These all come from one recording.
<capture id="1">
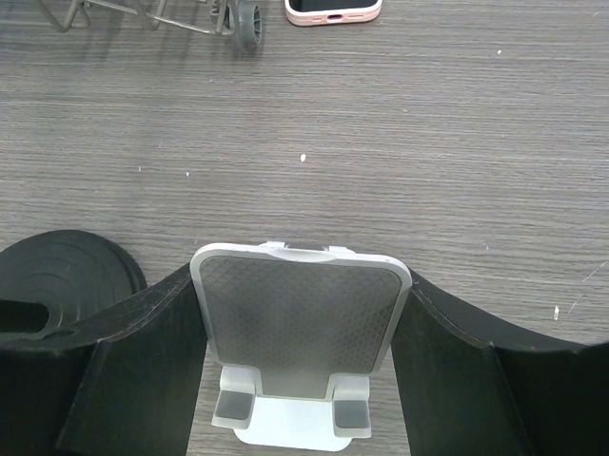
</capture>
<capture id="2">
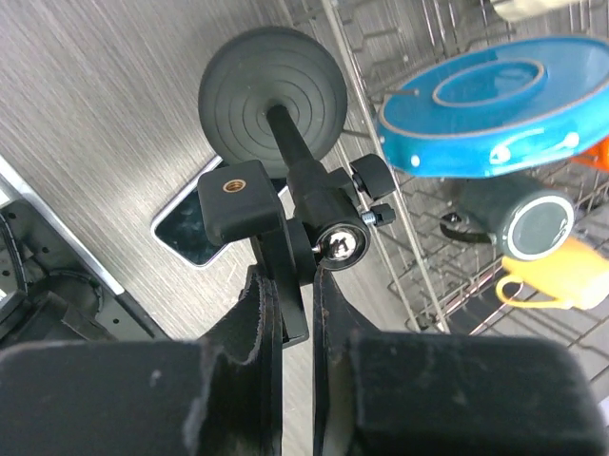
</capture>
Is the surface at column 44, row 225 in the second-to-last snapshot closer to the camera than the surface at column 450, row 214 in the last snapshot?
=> Yep.
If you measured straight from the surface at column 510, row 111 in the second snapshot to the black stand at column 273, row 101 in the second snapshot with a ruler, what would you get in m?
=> ~0.164m.
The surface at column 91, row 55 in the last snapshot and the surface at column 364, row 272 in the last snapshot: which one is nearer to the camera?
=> The surface at column 91, row 55 in the last snapshot.
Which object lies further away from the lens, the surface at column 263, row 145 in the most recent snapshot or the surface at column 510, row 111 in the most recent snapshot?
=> The surface at column 263, row 145 in the most recent snapshot.
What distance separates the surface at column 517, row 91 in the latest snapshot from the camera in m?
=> ~0.259m.
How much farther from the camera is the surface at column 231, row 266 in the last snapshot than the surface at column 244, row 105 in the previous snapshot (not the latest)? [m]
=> 0.155m.
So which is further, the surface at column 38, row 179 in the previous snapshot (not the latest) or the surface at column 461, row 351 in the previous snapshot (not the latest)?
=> The surface at column 38, row 179 in the previous snapshot (not the latest).
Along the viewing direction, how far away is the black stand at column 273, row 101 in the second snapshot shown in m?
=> ~0.281m.
